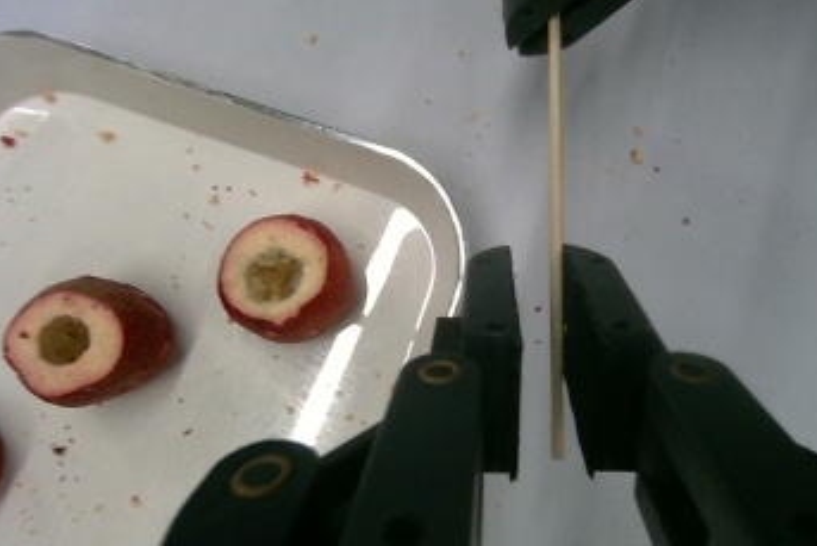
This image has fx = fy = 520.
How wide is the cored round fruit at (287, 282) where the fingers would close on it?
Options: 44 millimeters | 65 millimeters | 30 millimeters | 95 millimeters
30 millimeters
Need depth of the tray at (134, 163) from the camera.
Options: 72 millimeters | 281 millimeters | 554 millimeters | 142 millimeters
142 millimeters
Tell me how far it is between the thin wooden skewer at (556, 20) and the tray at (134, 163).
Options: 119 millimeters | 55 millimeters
119 millimeters
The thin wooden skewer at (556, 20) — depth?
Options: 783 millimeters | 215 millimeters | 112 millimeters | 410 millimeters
112 millimeters
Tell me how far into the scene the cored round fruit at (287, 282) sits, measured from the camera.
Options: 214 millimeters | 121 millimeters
121 millimeters
